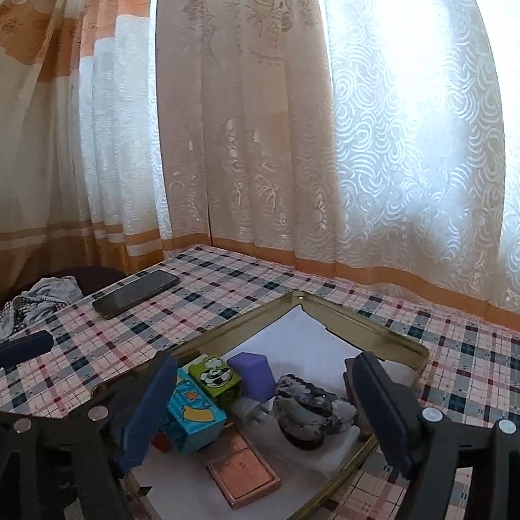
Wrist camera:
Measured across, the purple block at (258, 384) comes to 26 mm.
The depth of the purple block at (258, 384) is 229 mm.
